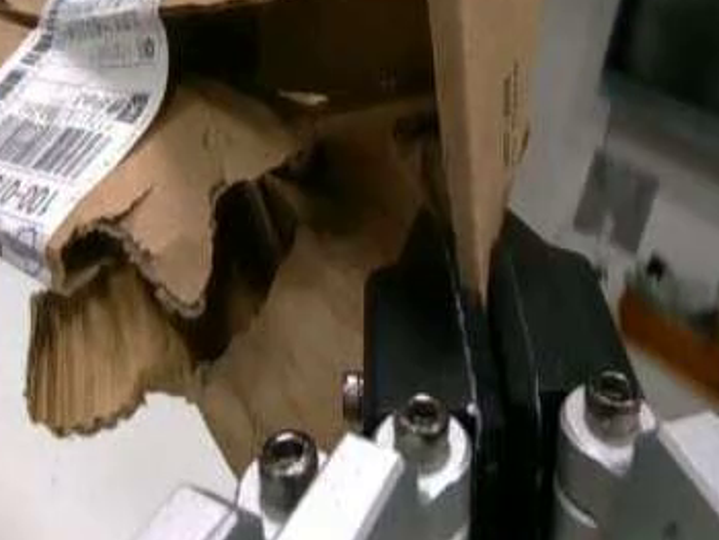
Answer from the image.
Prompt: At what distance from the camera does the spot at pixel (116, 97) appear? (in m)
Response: 0.150 m

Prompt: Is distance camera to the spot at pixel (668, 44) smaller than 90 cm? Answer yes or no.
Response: no

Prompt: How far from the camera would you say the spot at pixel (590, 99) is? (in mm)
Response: 2409 mm

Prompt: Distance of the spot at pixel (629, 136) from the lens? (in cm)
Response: 232.1 cm

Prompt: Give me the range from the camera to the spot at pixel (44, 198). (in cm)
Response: 14.1 cm

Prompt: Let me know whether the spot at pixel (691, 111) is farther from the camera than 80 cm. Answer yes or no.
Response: yes

